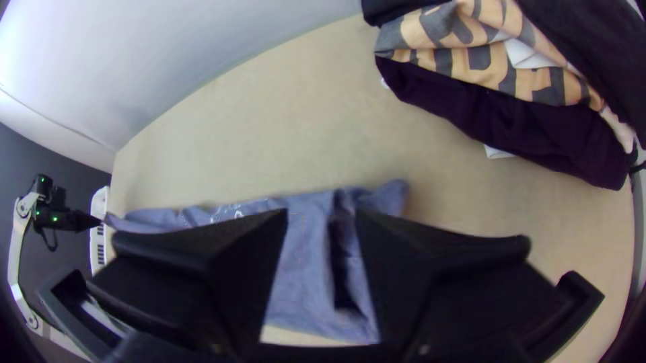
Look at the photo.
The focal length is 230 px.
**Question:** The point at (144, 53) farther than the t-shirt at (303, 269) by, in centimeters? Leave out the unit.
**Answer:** 19.9

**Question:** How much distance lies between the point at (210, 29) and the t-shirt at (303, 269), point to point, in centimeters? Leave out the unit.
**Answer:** 49.1

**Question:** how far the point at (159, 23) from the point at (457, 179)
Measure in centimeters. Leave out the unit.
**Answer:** 59.7

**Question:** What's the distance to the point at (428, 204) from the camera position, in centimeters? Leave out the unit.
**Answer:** 19.5

